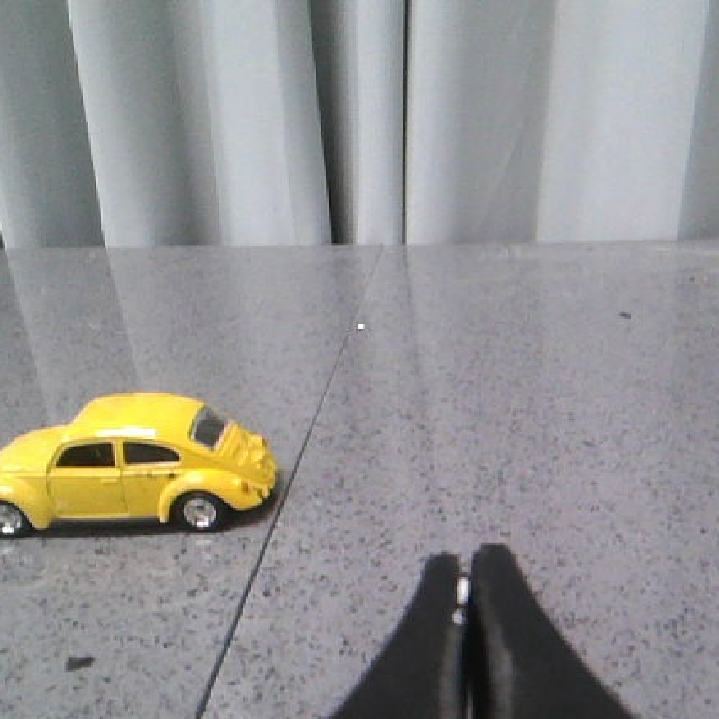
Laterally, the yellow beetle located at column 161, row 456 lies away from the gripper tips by 0.11 m left.
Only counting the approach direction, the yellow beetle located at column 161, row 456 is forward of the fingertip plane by 0.17 m.
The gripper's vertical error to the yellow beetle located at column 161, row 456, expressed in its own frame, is 0.06 m down.
